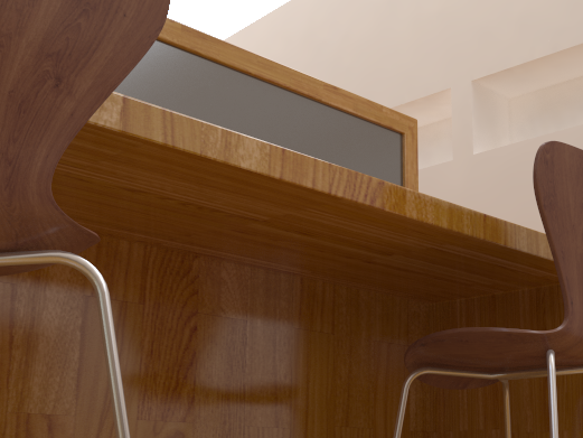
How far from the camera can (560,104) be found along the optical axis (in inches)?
129

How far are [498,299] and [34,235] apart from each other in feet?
4.56

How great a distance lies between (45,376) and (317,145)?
844 mm

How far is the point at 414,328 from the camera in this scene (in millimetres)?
2211

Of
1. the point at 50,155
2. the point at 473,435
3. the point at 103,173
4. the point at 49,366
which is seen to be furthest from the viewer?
the point at 473,435

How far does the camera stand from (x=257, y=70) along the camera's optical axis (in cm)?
207

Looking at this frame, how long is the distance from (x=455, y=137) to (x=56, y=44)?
251 centimetres

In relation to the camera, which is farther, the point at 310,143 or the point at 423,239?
the point at 310,143

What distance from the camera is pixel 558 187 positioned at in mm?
1552

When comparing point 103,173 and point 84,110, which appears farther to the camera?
point 103,173

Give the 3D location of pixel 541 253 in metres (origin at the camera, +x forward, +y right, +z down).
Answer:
(1.80, 0.46, 0.06)

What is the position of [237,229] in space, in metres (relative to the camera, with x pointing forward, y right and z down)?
(1.63, -0.09, 0.02)

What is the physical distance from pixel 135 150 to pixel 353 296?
3.03 feet

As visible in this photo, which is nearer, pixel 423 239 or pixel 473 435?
pixel 423 239

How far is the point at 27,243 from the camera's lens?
0.92 meters

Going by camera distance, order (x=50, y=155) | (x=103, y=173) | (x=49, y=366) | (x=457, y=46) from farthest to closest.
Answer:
(x=457, y=46) → (x=49, y=366) → (x=103, y=173) → (x=50, y=155)

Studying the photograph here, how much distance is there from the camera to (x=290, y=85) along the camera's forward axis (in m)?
2.13

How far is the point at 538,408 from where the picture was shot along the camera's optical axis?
6.54ft

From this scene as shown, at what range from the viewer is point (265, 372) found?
6.18 ft

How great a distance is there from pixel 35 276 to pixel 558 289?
41.0 inches

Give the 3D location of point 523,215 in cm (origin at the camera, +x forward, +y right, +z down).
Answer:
(304, 72, -1)

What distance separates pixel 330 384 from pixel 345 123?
0.60 m

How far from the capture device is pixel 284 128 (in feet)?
6.91
